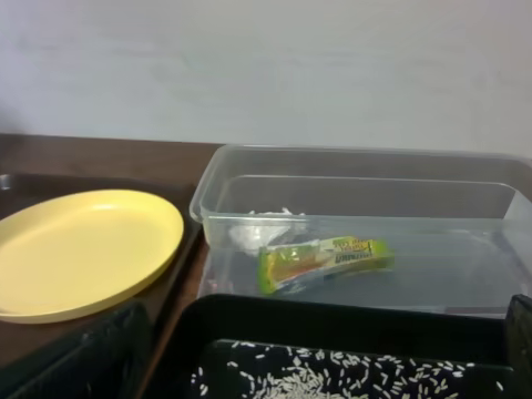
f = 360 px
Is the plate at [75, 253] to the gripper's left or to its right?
I'd say left.
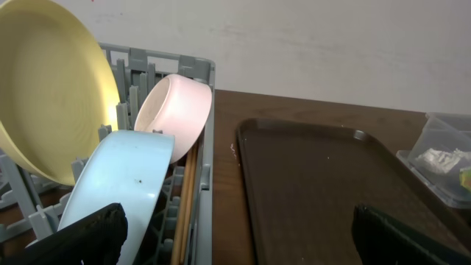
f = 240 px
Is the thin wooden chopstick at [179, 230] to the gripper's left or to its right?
I'd say left.
